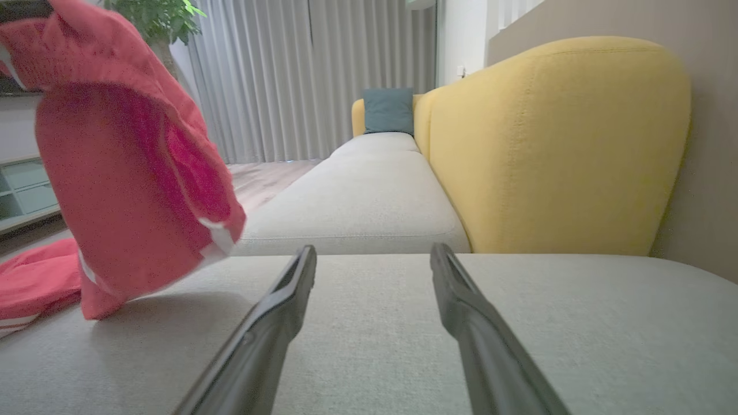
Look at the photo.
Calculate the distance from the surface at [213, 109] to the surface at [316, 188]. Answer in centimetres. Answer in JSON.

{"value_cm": 369.9}

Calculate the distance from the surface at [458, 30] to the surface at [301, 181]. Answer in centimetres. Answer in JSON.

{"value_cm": 202.3}

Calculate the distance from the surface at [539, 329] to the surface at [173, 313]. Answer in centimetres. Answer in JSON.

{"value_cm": 38.5}

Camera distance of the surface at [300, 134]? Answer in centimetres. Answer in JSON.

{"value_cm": 371.8}

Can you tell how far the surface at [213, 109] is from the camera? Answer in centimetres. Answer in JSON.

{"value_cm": 368.4}

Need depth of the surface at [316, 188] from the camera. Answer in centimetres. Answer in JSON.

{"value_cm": 86.1}

